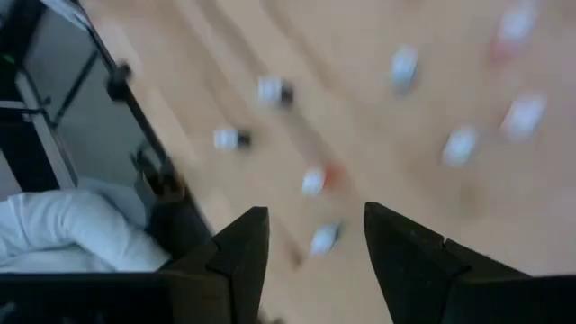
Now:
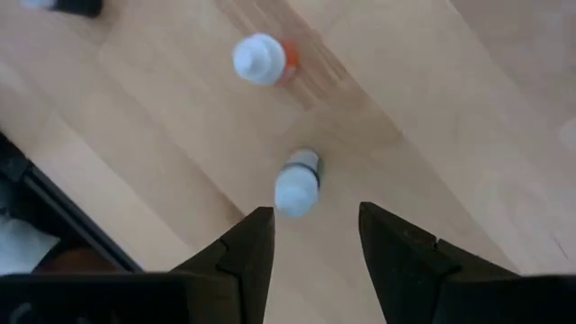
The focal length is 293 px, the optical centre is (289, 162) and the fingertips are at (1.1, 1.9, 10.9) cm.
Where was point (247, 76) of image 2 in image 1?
[305, 191]
